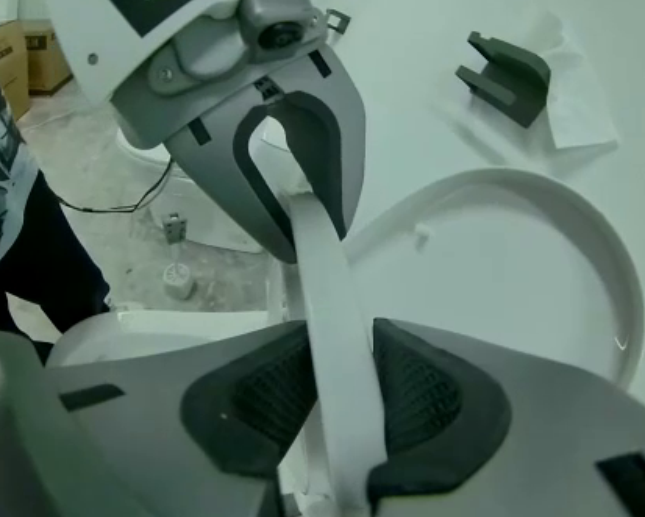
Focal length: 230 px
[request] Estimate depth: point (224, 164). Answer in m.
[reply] About 0.099 m from the camera.
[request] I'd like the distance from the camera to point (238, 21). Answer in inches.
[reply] Looks like 2.6 in.
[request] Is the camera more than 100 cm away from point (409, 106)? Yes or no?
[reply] No.
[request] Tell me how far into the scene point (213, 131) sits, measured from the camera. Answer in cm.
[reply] I'd say 9.1 cm.
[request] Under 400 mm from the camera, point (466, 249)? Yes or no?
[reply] Yes.
